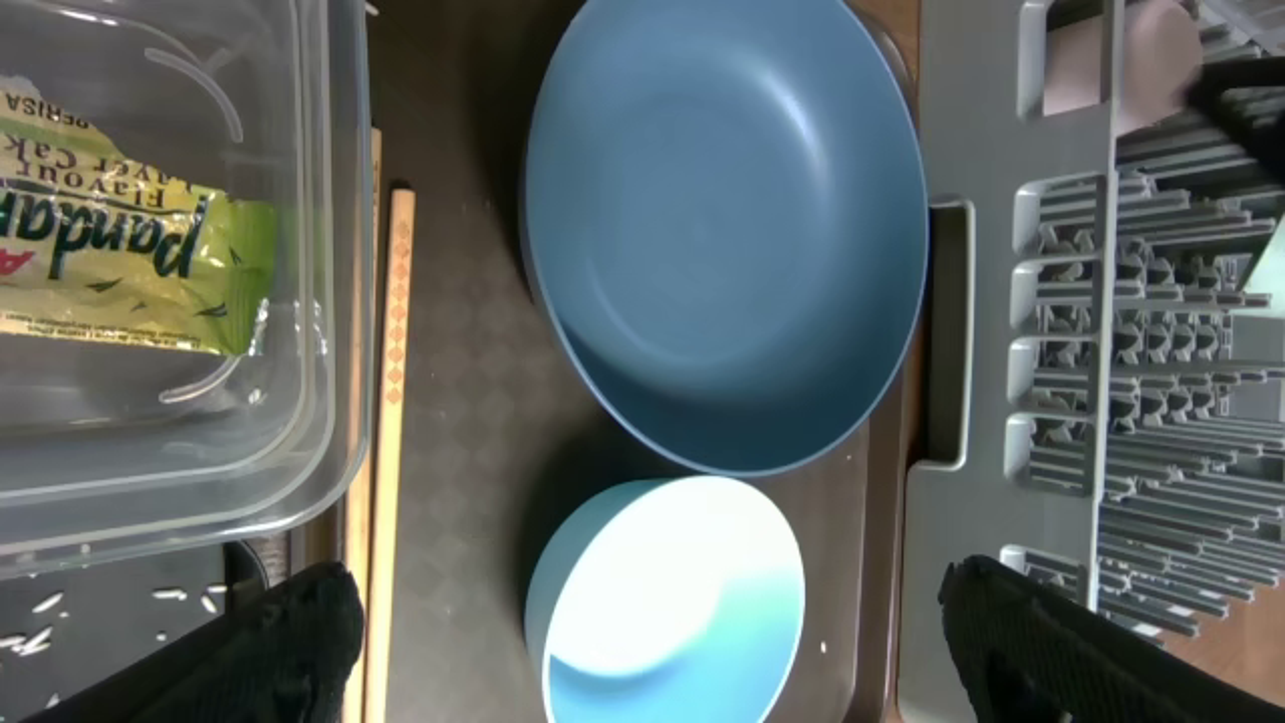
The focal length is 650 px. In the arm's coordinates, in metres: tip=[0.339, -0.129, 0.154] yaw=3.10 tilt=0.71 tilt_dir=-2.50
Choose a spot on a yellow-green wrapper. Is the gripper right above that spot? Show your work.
Yellow-green wrapper: at (135, 252)
Where the gripper would land: (393, 446)
Gap right in the image ≈ -0.068 m
Gap up in the image ≈ 0.058 m
Image right, in the arm's axes = (cos(yaw), sin(yaw)) = (cos(3.10), sin(3.10)) = (-0.999, 0.042)
Image up, in the arm's axes = (-sin(yaw), cos(yaw)) = (-0.042, -0.999)
Move = gap right × image right + gap up × image up = -0.068 × (-0.999, 0.042) + 0.058 × (-0.042, -0.999) = (0.065, -0.061) m
Target = tip + move = (0.339, -0.129) + (0.065, -0.061) = (0.404, -0.190) m
Length of the move = √(0.065² + (-0.061)²) = 0.089 m
Lined up (within 0.02 m)? 0.089 ≥ 0.02, so no
